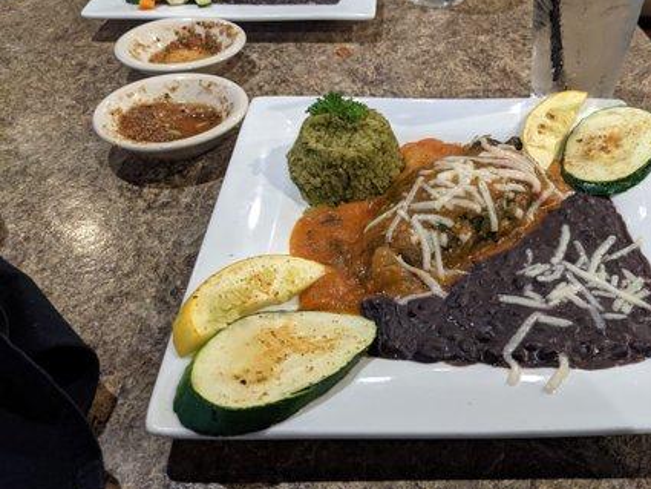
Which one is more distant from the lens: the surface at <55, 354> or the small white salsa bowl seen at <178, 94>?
the small white salsa bowl seen at <178, 94>

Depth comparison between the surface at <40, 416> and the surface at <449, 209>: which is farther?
the surface at <449, 209>

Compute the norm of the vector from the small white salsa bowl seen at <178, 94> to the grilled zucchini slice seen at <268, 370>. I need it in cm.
24.8 cm

